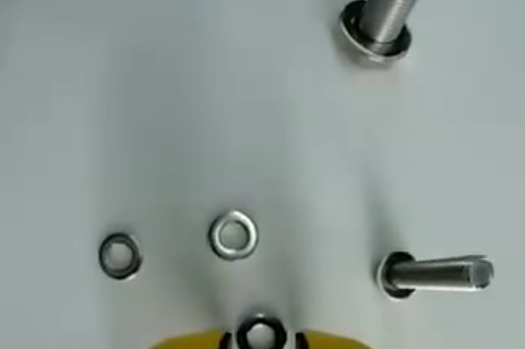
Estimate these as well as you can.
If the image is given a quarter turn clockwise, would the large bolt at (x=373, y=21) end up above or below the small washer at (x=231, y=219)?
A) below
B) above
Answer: A) below
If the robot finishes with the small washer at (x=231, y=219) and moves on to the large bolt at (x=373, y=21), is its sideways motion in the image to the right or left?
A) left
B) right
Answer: B) right
